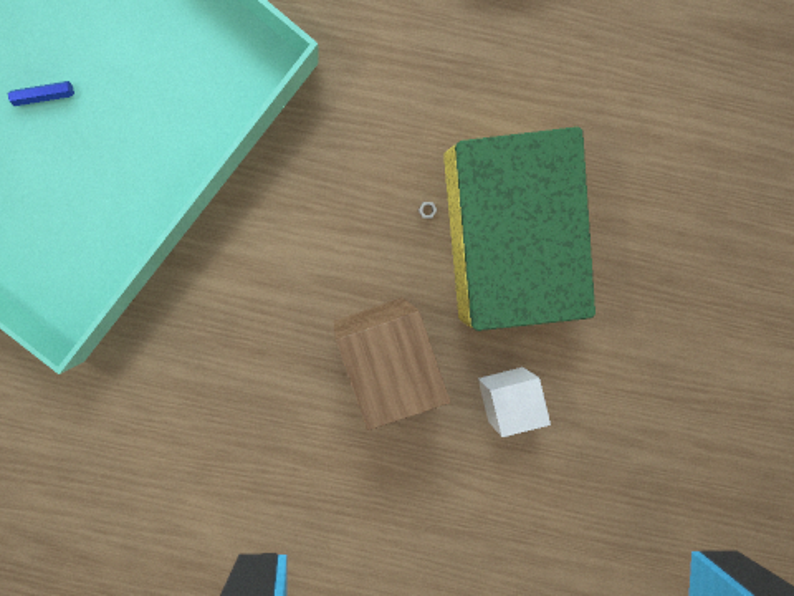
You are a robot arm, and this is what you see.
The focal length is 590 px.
Estimate the camera's range to the cube at (513, 401). In centimeters, please.
Answer:
34.8 centimeters.
Please state the horizontal and vertical adjustment that aligns the gripper's axis with the tray at (45, 168). In centimeters, please.
Answer:
Left 20.3 centimeters / up 11.6 centimeters.
Vertical offset of the block at (389, 363) w.r.t. gripper axis, tool frame. In centimeters, please.
Answer:
Up 0.8 centimeters.
Going 10 centimeters along the direction the fingers point: short of the sponge at (520, 229) still? True or false?
Answer:
True.
Looking at the image, how far left or right of the fingertips is the cube at (513, 401)? In centimeters, please.
Answer:
Right 8.3 centimeters.
Euclidean distance, fingertips → the driver bit at (40, 93)? In centimeters, please.
Answer:
35.6 centimeters.
How much further along its pointing direction must the tool tip go to reach the level of the tray at (45, 168)? In centimeters, please.
Answer:
25.7 centimeters.
